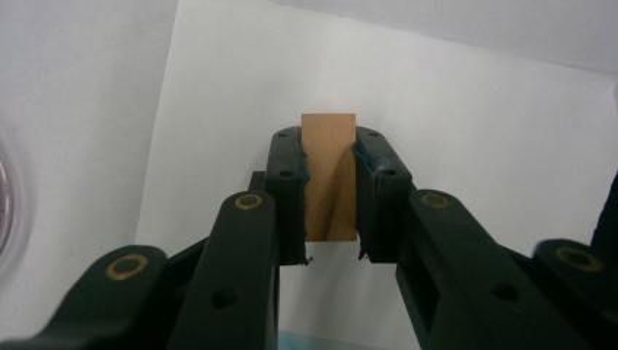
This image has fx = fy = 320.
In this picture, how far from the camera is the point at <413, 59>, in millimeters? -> approx. 109 millimetres
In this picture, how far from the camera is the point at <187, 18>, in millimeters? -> approx. 107 millimetres
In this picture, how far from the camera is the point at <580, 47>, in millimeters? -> approx. 109 millimetres
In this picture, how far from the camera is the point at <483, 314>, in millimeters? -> approx. 48 millimetres
